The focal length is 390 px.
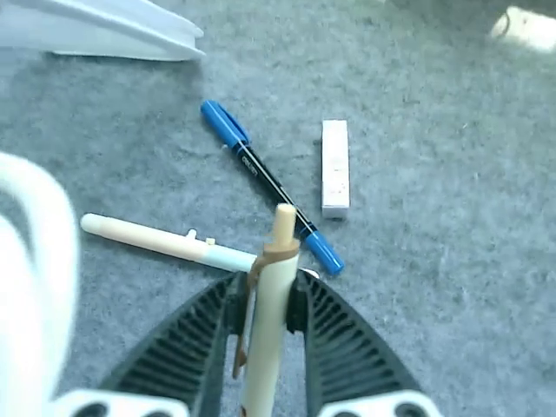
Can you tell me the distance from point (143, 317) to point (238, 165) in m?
0.10

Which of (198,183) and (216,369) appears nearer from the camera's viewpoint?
(216,369)

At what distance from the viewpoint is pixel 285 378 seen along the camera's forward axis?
0.20m

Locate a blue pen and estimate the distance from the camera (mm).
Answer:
(260,178), 235 mm

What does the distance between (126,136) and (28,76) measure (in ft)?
0.32

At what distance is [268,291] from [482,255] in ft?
0.50

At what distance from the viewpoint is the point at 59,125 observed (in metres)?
0.26

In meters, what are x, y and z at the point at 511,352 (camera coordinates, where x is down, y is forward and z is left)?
(0.073, 0.199, -0.113)

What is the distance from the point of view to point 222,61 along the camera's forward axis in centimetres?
28.1

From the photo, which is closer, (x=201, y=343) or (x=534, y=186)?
(x=201, y=343)

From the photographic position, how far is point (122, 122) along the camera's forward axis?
0.26m

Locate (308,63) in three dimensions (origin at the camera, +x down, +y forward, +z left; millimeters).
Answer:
(-103, 277, -15)

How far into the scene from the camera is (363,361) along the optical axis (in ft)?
0.29

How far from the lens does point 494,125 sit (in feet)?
0.83

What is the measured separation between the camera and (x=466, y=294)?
0.21 metres

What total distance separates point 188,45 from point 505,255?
244mm

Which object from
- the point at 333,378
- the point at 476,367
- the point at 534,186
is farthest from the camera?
the point at 534,186

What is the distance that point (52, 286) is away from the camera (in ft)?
0.72

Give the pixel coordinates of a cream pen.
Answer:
(281, 234)
